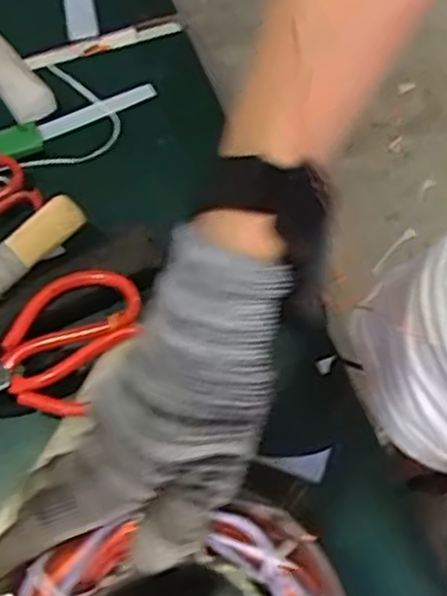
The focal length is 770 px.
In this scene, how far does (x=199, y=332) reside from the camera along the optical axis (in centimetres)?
30.0

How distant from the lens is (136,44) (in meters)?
0.630

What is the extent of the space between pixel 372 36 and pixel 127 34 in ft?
1.191

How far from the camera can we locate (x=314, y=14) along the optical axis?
304 mm

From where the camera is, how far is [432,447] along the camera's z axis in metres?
0.583

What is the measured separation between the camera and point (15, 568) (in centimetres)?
31.3

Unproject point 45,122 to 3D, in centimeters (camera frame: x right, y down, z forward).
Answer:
(-13.8, -13.7, 60.0)

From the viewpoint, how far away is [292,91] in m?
0.299

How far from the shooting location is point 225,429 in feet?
0.987

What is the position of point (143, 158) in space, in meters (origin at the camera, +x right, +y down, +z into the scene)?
(-0.061, -0.108, 0.592)

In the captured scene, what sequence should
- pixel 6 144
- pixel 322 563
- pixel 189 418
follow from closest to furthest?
pixel 189 418, pixel 322 563, pixel 6 144

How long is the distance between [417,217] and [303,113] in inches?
43.75

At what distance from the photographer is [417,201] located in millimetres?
1375

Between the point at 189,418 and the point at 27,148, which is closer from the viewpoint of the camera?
the point at 189,418

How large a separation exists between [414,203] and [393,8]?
1.094 m

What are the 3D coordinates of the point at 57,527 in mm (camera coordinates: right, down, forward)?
(-65, 91, 310)

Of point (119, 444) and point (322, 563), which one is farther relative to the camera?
point (322, 563)

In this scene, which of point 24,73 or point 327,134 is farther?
point 24,73

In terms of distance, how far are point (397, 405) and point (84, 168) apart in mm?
300

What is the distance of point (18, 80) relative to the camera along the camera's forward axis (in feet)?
1.932

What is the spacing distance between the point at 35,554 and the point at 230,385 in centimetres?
10.4

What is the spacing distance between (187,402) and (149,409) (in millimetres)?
15

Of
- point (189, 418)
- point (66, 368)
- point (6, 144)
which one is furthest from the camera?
point (6, 144)
